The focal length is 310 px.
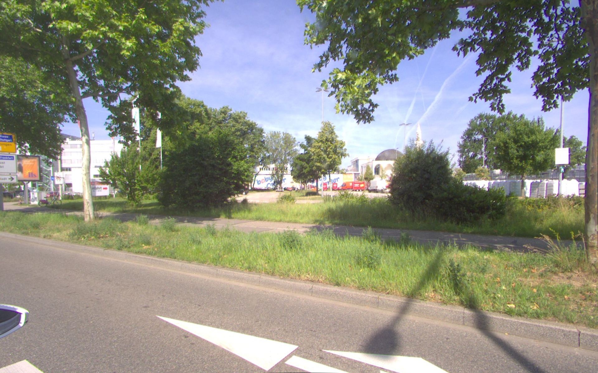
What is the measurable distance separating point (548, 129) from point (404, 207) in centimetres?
2408

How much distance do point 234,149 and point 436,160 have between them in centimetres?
1227

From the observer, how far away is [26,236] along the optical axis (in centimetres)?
1029

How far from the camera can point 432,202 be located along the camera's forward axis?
41.8 feet

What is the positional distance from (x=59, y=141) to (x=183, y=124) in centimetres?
1106

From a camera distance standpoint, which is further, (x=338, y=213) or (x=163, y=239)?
(x=338, y=213)

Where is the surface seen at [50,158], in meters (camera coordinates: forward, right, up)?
(21.83, -17.78, 2.28)

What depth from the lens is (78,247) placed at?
8363 mm

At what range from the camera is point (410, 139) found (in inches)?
549

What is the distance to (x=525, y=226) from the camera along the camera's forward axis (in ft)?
32.1

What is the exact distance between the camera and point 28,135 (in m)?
20.7

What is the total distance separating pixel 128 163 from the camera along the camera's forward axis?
79.5ft

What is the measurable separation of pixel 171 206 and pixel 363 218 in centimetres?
1365

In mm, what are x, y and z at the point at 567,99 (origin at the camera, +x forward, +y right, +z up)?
(6308, 5543, 1844)

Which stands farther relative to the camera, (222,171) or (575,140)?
(575,140)

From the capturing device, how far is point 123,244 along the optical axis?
25.1 feet

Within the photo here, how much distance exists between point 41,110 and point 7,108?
2.37 metres

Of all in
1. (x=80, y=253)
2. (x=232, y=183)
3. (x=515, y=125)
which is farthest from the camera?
(x=515, y=125)

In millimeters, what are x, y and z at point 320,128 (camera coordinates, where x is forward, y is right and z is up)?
(23809, 1631, 4745)

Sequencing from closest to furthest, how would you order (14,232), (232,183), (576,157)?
1. (14,232)
2. (232,183)
3. (576,157)

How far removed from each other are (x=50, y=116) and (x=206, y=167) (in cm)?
1117

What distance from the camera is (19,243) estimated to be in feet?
31.7

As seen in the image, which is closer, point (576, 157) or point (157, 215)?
point (157, 215)
